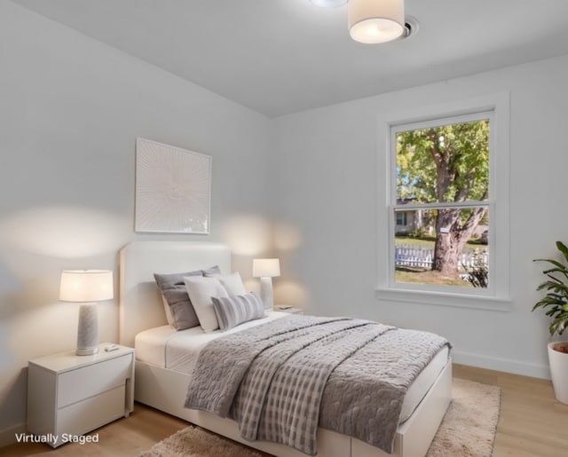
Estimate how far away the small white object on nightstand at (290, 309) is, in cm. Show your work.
Edge pixels: (274, 307), (302, 311)
Actual size ~ 31.7 cm
Size in pixels = sqrt((302 - 274)**2 + (311 - 307)**2) = 28 px
Focal length ~ 380 px
Distance = focal length * actual size / size in pixels = 380 * 31.7 / 28 = 430.2 cm
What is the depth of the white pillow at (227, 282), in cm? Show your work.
Edge pixels: (204, 275), (246, 293)
Actual size ~ 40.3 cm
Size in pixels = sqrt((246 - 204)**2 + (293 - 275)**2) = 46 px
Distance = focal length * actual size / size in pixels = 380 * 40.3 / 46 = 332.9 cm
